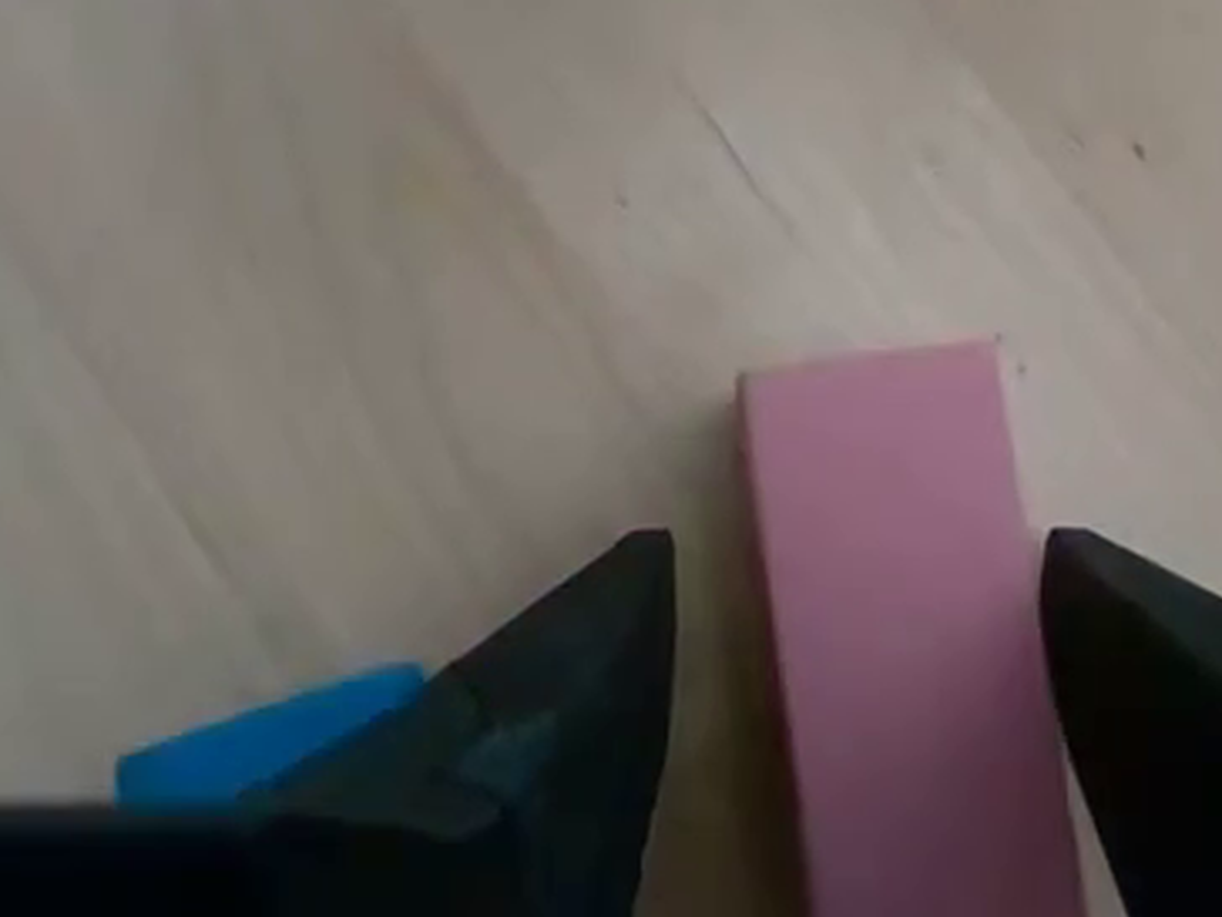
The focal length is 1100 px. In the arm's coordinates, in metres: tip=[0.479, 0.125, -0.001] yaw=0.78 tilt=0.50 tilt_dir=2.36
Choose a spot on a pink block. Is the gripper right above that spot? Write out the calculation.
Pink block: at (898, 649)
Spot straight below the gripper: (874, 585)
Gap right in the image ~ 0.001 m
Gap up in the image ~ -0.005 m
Image right, in the arm's axes = (cos(yaw), sin(yaw)) = (cos(0.78), sin(0.78)) = (0.711, 0.703)
Image up, in the arm's axes = (-sin(yaw), cos(yaw)) = (-0.703, 0.711)
Move = gap right * image right + gap up * image up = 0.001 * (0.711, 0.703) + (-0.005) * (-0.703, 0.711) = (0.004, -0.003) m
Target = tip + move = (0.479, 0.125) + (0.004, -0.003) = (0.483, 0.122) m
Length of the move = sqrt(0.004**2 + (-0.003)**2) = 0.005 m
Lined up (within 0.02 m)? 0.005 < 0.02, so yes
